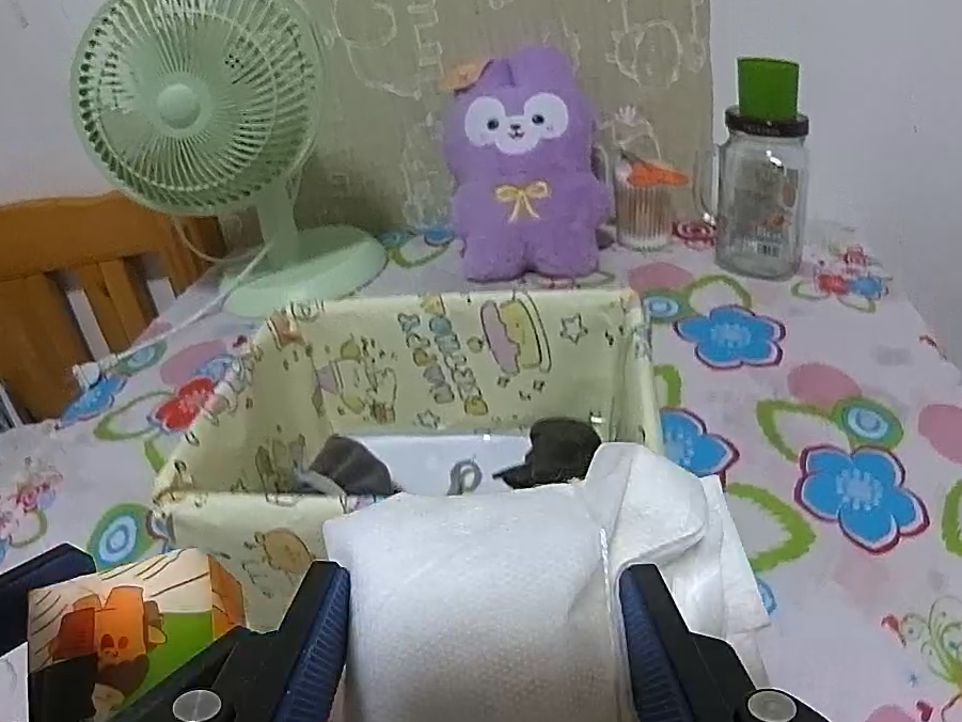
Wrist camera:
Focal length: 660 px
Prompt: Find which of the purple plush toy and the green fan lies farther from the camera. Format: JSON
Response: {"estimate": "purple plush toy"}

Prompt: How far are the purple plush toy at (532, 204) and the green fan at (200, 64) from each other, in inches? A rough figure will do. Format: JSON
Response: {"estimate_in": 11}

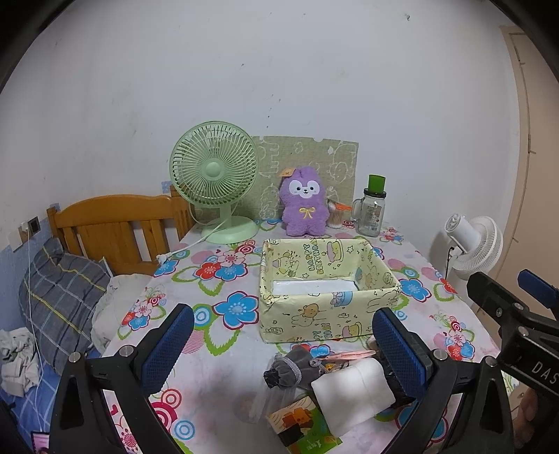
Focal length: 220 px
Prompt: Find which of the green fan and the purple plush toy lies farther from the camera. Format: JSON
Response: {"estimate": "purple plush toy"}

Prompt: How far are the green fan at (214, 161) and the box at (332, 314) from each other, in inches? A rough figure will do. Format: JSON
Response: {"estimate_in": 15}

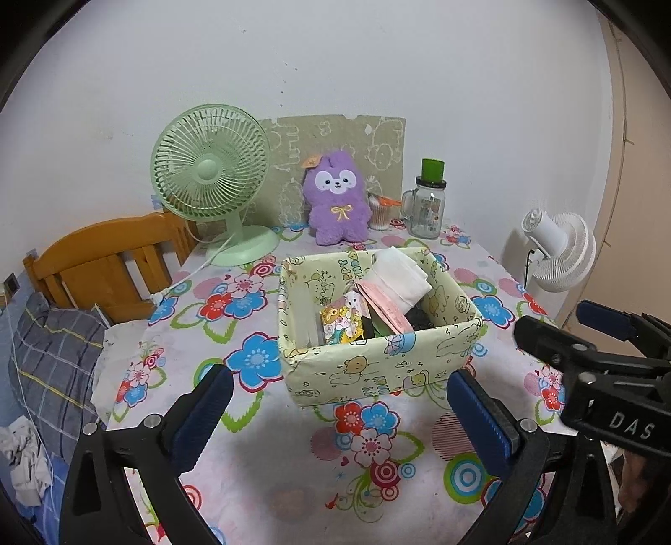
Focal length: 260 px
Prompt: Find which of the pale yellow box and the round green plastic fan lies farther from the camera. Format: JSON
Response: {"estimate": "round green plastic fan"}

Prompt: How far are the pale yellow box at (331, 373) and the purple plush toy at (334, 188) from each other, in inches? A rough figure will do. Format: JSON
Response: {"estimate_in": 17}

